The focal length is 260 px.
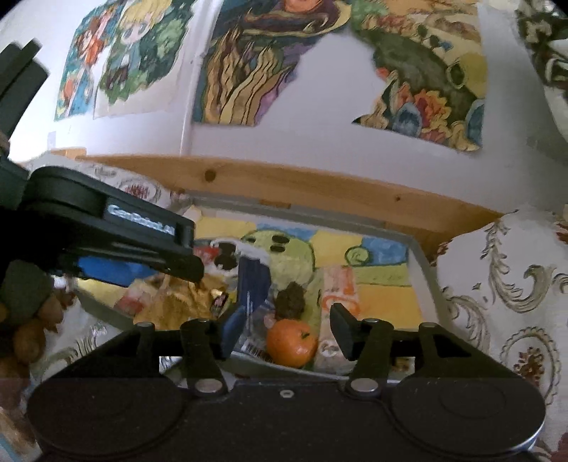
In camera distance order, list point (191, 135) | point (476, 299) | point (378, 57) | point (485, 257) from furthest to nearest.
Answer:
point (191, 135)
point (378, 57)
point (485, 257)
point (476, 299)

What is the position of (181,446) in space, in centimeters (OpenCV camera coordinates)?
(-1.9, 3.7, 3.5)

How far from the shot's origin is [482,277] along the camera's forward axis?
0.748 feet

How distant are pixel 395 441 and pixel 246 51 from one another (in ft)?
1.734

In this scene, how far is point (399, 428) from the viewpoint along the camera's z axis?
40 mm

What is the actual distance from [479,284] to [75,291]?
0.411m

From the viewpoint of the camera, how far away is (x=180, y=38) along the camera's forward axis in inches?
15.33

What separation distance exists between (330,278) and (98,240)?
0.684 ft

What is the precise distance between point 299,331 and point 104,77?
0.705 metres

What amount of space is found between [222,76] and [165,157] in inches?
7.18

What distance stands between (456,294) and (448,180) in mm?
243

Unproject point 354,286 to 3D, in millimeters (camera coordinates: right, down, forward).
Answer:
(63, 39, 244)

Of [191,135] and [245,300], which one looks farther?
[191,135]

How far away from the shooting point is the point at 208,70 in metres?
0.403

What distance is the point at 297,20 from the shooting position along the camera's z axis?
13.82 inches

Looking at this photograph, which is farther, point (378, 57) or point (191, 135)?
point (191, 135)

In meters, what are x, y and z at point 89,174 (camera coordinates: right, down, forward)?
(-0.290, -0.103, 0.300)

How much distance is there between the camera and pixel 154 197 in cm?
34.7

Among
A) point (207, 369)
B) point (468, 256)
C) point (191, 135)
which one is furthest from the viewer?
point (191, 135)

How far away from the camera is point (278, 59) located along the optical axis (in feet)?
1.252

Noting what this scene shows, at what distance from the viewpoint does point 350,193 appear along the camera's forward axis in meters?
0.363

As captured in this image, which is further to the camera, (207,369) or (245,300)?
(245,300)

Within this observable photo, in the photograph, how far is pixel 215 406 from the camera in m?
0.048
